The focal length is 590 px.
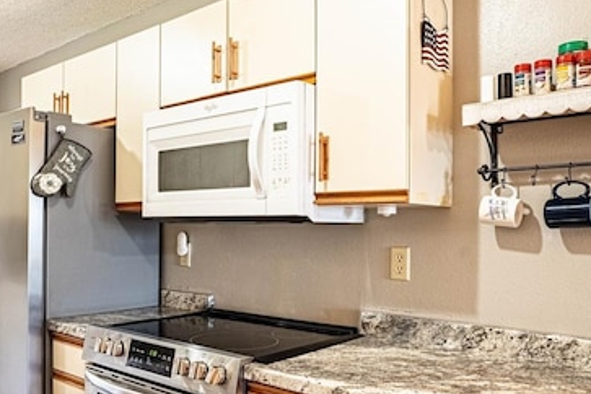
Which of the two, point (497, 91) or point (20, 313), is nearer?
point (497, 91)

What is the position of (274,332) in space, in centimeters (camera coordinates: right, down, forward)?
(-8, 50, 215)

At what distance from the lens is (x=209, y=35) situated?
224cm

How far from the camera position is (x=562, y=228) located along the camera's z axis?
1.77 meters

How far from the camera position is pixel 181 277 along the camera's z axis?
2776 millimetres

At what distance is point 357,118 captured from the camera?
6.04 feet

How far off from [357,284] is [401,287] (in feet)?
0.58

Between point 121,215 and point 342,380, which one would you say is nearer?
point 342,380

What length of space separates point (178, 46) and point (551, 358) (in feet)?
5.57

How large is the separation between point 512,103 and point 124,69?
1620mm

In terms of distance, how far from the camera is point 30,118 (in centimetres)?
229

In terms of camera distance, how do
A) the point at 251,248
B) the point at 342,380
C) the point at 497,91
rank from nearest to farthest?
the point at 342,380 → the point at 497,91 → the point at 251,248

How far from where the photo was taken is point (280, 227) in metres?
2.42

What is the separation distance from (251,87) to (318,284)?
0.79 m

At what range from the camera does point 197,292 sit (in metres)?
2.70

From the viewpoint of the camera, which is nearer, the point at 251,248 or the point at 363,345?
the point at 363,345

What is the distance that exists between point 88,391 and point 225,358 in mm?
730

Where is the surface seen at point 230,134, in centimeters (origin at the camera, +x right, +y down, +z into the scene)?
(-23, -21, 204)

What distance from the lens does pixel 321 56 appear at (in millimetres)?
1931

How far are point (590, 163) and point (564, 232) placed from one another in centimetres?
20

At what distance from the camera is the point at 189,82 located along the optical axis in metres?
2.28

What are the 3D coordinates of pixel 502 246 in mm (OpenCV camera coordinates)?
(624, 155, 1879)

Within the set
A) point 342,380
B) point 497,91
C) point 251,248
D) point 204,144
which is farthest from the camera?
point 251,248
